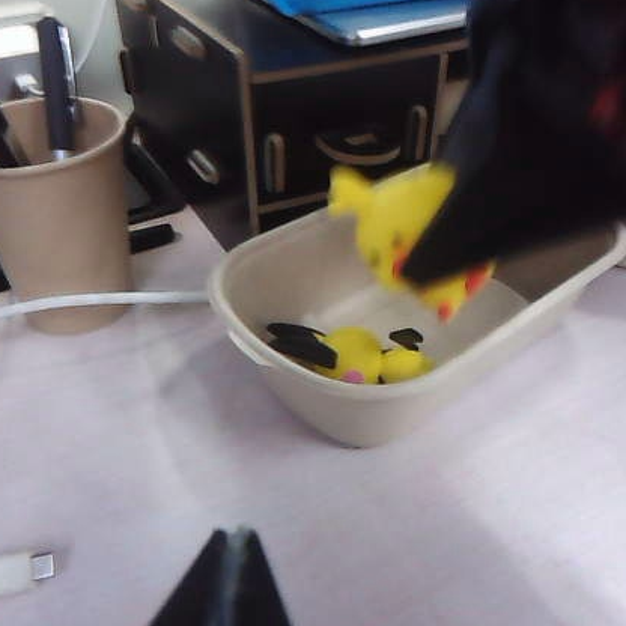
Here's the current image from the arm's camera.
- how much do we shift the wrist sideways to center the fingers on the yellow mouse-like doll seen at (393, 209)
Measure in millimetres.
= 37 right
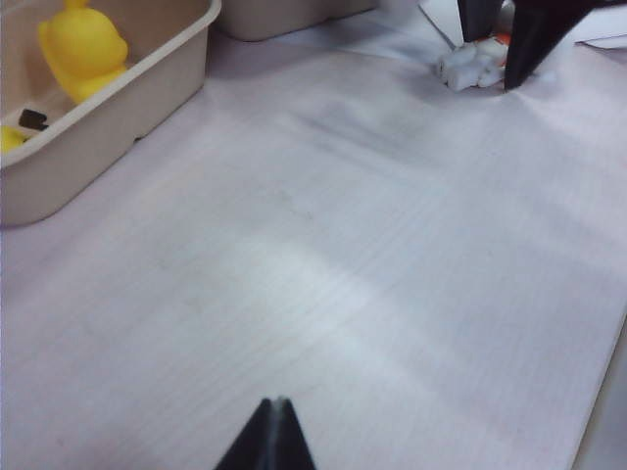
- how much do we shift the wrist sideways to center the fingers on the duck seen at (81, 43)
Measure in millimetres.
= 115 left
